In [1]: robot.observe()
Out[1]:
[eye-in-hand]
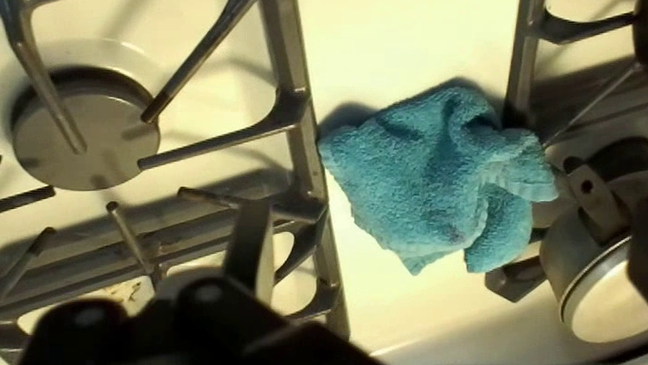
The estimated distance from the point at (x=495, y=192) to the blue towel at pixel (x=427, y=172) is 72 mm.
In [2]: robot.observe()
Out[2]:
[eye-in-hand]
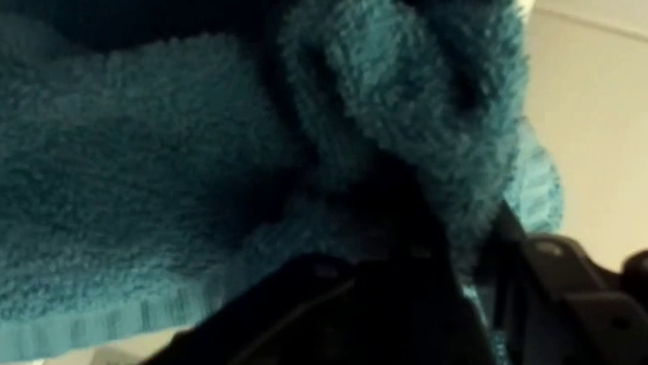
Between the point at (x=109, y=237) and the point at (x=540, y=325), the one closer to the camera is the point at (x=540, y=325).
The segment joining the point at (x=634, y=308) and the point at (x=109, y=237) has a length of 99 mm.
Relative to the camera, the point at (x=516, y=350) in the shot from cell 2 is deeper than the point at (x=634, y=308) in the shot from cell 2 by 29 mm.
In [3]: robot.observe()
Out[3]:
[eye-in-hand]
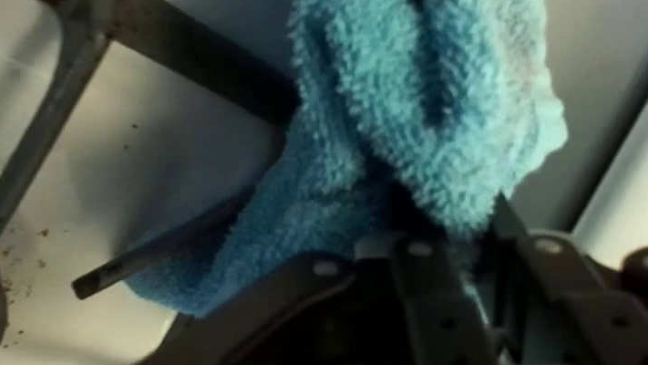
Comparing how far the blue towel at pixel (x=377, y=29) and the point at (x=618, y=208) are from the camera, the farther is the point at (x=618, y=208).
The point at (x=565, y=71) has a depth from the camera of 266 mm.
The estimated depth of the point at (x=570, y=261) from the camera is 125 mm.
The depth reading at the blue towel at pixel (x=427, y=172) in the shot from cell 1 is 465 mm.
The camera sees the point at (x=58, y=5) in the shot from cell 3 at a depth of 188 mm.
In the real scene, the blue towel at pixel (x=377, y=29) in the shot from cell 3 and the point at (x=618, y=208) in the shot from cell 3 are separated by 121 mm, point to point.
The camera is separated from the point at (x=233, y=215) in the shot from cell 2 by 148 mm.
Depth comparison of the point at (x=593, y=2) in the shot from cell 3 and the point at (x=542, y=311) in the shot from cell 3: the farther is the point at (x=593, y=2) in the shot from cell 3.
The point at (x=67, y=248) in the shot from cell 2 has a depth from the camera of 138 mm.
